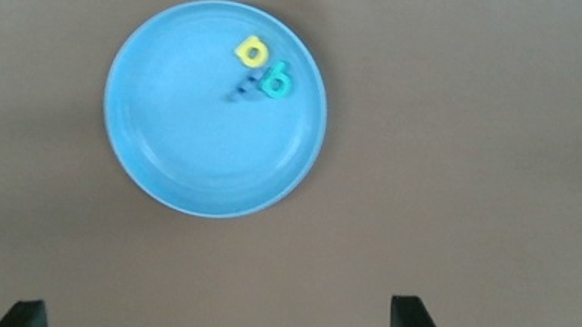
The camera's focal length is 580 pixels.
jaw tip to the blue plate at column 218, row 150 distance - 37.9 centimeters
